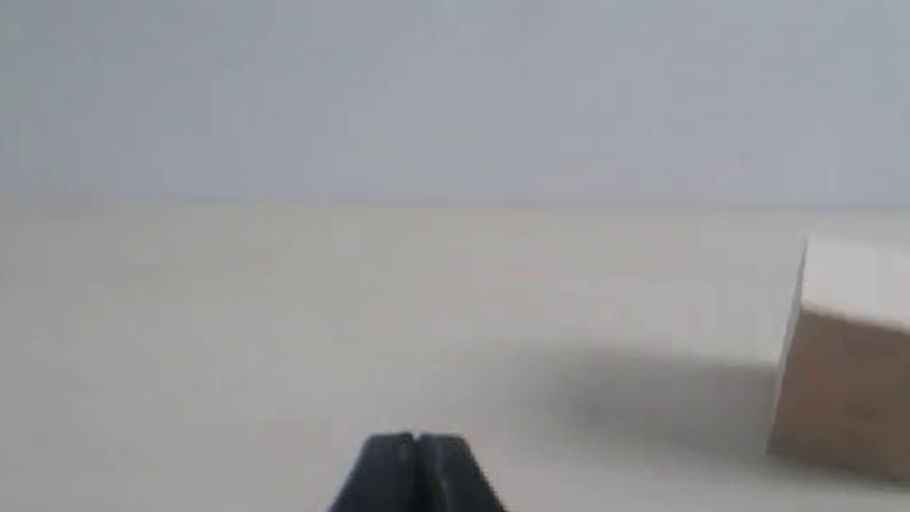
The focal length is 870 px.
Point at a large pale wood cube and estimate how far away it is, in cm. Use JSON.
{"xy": [884, 349], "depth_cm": 40.1}
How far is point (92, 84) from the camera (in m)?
0.645
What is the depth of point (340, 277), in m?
0.596
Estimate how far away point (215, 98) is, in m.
0.648
